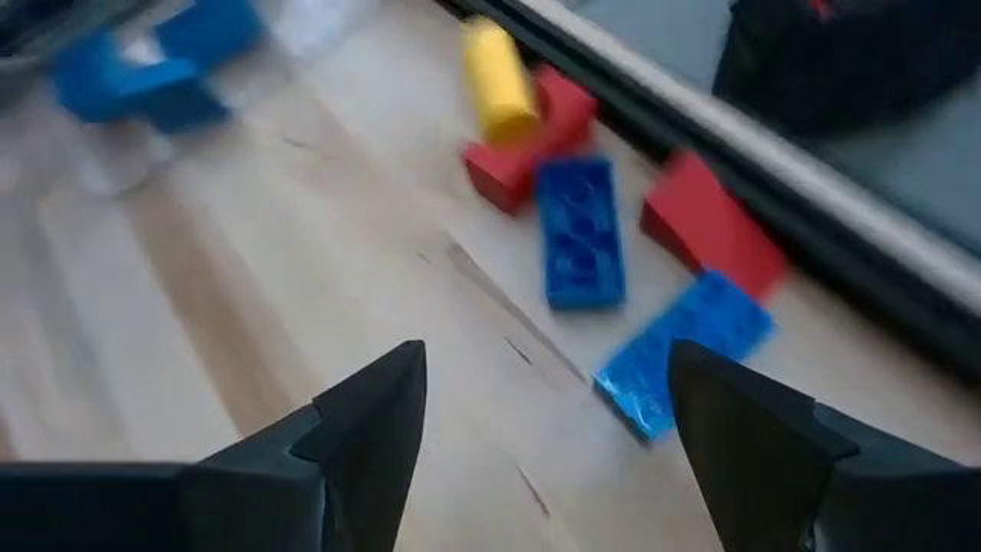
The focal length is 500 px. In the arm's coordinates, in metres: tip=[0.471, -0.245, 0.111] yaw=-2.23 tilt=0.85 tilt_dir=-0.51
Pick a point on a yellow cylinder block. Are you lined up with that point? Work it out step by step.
Yellow cylinder block: pixel (495, 69)
Spot straight below the gripper: (567, 440)
Offset right in the image ~ -0.022 m
Offset up in the image ~ 0.170 m
Image right, in the arm's axes = (cos(yaw), sin(yaw)) = (cos(-2.23), sin(-2.23)) = (-0.612, -0.790)
Image up, in the arm's axes = (-sin(yaw), cos(yaw)) = (0.790, -0.612)
Move = offset right * image right + offset up * image up = -0.022 * (-0.612, -0.790) + 0.170 * (0.790, -0.612) = (0.148, -0.087) m
Goal = tip + move = (0.471, -0.245) + (0.148, -0.087) = (0.619, -0.332) m
Length of the move = sqrt(0.148**2 + (-0.087)**2) = 0.172 m
Lined up (within 0.02 m)? 0.172 >= 0.02, so no
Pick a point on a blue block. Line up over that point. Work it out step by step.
Blue block: pixel (574, 190)
Spot straight below the gripper: (567, 440)
Offset right in the image ~ 0.010 m
Offset up in the image ~ 0.101 m
Image right, in the arm's axes = (cos(yaw), sin(yaw)) = (cos(-2.23), sin(-2.23)) = (-0.612, -0.790)
Image up, in the arm's axes = (-sin(yaw), cos(yaw)) = (0.790, -0.612)
Move = offset right * image right + offset up * image up = 0.010 * (-0.612, -0.790) + 0.101 * (0.790, -0.612) = (0.074, -0.070) m
Goal = tip + move = (0.471, -0.245) + (0.074, -0.070) = (0.545, -0.315) m
Length of the move = sqrt(0.074**2 + (-0.070)**2) = 0.102 m
Lined up before the move (within 0.02 m)? 0.102 >= 0.02, so no
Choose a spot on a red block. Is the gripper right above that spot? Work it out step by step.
Red block: pixel (696, 221)
Spot straight below the gripper: (567, 440)
Offset right in the image ~ 0.060 m
Offset up in the image ~ 0.082 m
Image right, in the arm's axes = (cos(yaw), sin(yaw)) = (cos(-2.23), sin(-2.23)) = (-0.612, -0.790)
Image up, in the arm's axes = (-sin(yaw), cos(yaw)) = (0.790, -0.612)
Move = offset right * image right + offset up * image up = 0.060 * (-0.612, -0.790) + 0.082 * (0.790, -0.612) = (0.028, -0.098) m
Goal = tip + move = (0.471, -0.245) + (0.028, -0.098) = (0.499, -0.343) m
Length of the move = sqrt(0.028**2 + (-0.098)**2) = 0.102 m
Lined up (within 0.02 m)? 0.102 >= 0.02, so no
